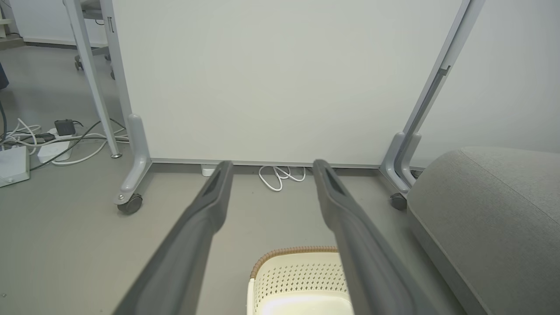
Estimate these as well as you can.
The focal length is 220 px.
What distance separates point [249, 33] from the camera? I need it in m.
about 0.583 metres
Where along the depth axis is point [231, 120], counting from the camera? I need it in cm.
about 71.7 centimetres
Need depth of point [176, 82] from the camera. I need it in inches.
about 24.7 inches
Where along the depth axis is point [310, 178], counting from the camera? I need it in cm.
about 90.2 centimetres
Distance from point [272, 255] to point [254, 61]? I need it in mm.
about 518 millimetres
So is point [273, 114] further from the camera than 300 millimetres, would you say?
yes
